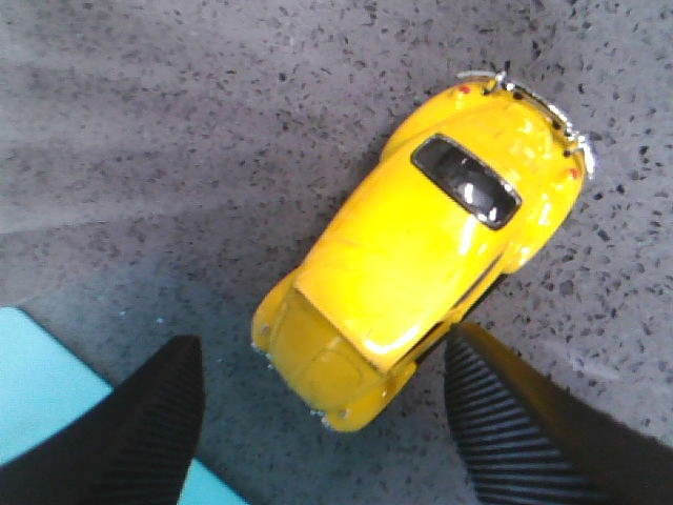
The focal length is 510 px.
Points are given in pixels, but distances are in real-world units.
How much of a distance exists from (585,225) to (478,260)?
0.046 m

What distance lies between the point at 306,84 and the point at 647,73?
0.105 metres

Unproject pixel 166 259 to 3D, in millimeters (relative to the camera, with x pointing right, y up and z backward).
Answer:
(-74, -13, -223)

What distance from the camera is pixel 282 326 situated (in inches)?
5.81

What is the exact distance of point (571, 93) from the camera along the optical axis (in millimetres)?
150

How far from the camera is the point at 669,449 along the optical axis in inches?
2.69

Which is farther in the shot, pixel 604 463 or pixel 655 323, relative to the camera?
pixel 655 323

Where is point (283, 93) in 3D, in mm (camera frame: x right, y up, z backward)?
(-20, 50, -189)

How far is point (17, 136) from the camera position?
252 mm

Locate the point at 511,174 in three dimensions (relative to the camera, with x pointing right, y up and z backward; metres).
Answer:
(0.044, 0.014, -0.129)

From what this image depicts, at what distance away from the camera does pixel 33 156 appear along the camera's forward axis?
0.817 ft

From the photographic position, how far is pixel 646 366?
0.153 meters

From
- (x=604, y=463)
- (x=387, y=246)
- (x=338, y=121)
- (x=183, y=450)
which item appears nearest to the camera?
(x=604, y=463)

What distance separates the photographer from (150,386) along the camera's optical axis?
0.088m

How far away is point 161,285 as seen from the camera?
226 millimetres

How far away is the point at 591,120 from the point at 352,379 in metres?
0.099

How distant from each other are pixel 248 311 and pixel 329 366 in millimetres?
78

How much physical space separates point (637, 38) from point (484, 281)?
3.09 inches

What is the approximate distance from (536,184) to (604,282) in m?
0.045

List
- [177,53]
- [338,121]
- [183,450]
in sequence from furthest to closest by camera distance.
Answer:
[177,53]
[338,121]
[183,450]

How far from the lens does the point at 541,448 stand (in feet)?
0.242

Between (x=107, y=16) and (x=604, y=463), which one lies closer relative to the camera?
(x=604, y=463)
